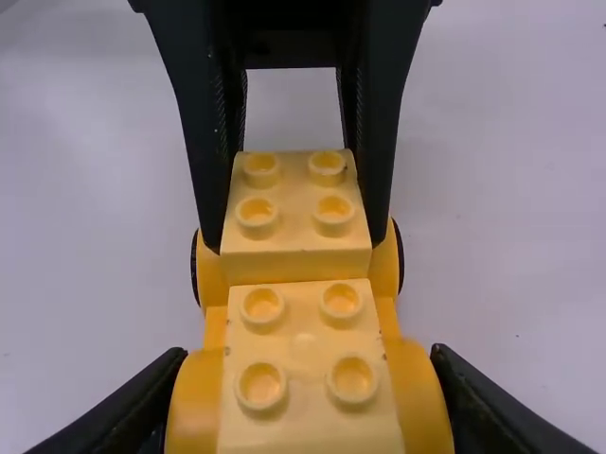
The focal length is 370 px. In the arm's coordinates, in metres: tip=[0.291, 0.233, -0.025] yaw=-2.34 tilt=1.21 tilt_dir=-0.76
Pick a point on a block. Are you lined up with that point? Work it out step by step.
Block: at (295, 227)
Going straight down, the gripper lands at: (306, 367)
Gap right in the image ≈ -0.002 m
Gap up in the image ≈ 0.019 m
Image right, in the arm's axes = (cos(yaw), sin(yaw)) = (cos(-2.34), sin(-2.34)) = (-0.696, -0.718)
Image up, in the arm's axes = (-sin(yaw), cos(yaw)) = (0.718, -0.696)
Move = gap right × image right + gap up × image up = -0.002 × (-0.696, -0.718) + 0.019 × (0.718, -0.696) = (0.015, -0.012) m
Goal = tip + move = (0.291, 0.233) + (0.015, -0.012) = (0.306, 0.221) m
Distance to move = √(0.015² + (-0.012)²) = 0.019 m
Lined up (within 0.02 m)? 0.019 < 0.02, so yes
